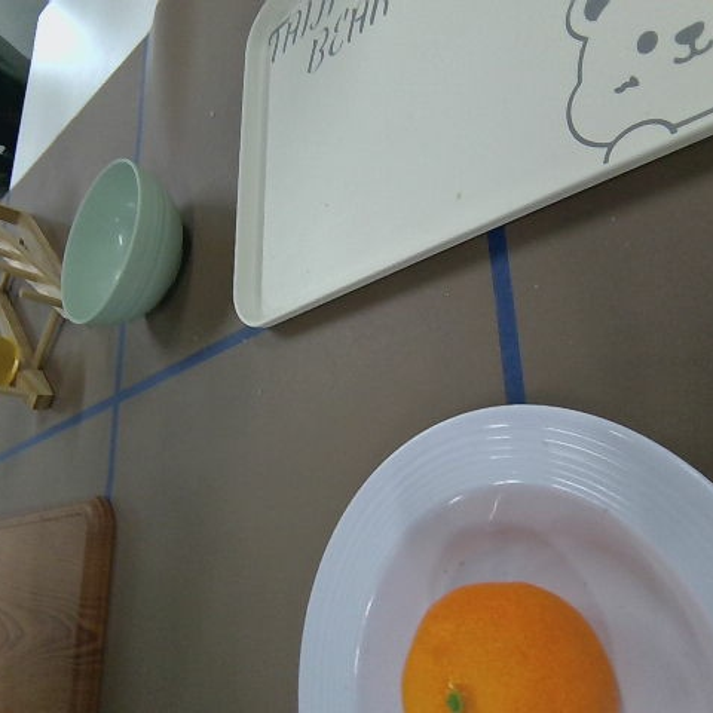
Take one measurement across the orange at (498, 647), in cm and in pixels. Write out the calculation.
Physical size: about 6.8 cm
Endpoints: (410, 647), (603, 647)
Apparent size = 603 - 410 = 193 px
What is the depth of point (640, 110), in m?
0.289
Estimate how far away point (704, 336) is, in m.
0.254
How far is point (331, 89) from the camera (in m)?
0.455
